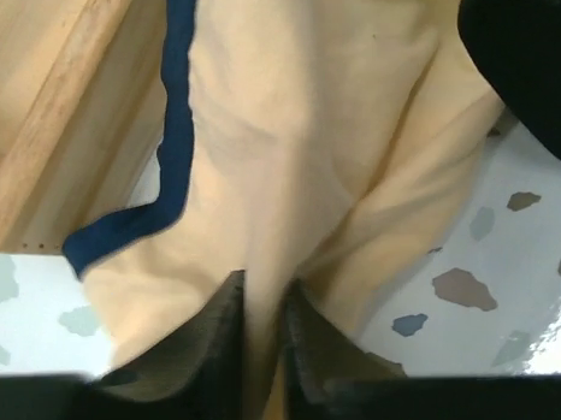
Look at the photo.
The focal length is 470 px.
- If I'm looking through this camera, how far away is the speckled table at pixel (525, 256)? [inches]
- approximately 6.0 inches
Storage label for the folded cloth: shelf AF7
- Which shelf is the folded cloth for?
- The folded cloth goes on shelf AF7.
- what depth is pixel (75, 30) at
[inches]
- approximately 6.1 inches
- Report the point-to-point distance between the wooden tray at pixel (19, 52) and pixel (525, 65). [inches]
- approximately 8.7 inches
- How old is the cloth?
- I can't tell the cloth's age from the photo.
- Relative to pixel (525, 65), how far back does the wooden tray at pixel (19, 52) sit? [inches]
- approximately 3.5 inches
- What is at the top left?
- It is a light wooden object with straight edges, like part of a box or tray.
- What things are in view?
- There is a pale yellow cloth with dark blue trim, a light wooden object, a black object, dark gripper fingers and a speckled surface.
